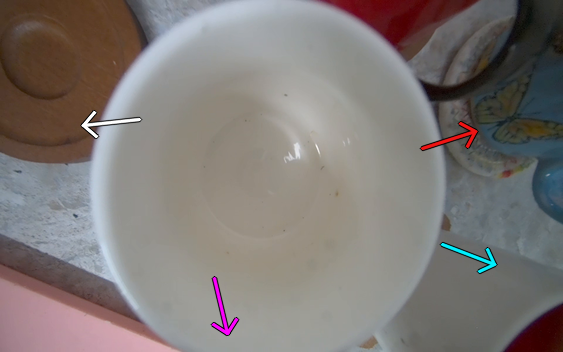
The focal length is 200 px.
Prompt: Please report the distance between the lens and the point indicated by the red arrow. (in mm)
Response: approximately 144 millimetres

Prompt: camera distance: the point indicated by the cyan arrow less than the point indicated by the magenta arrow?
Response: nope

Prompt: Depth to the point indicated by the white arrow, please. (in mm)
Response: approximately 116 millimetres

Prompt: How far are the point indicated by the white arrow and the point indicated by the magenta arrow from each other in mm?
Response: approximately 136 millimetres

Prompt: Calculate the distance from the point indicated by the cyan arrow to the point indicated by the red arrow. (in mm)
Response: approximately 104 millimetres

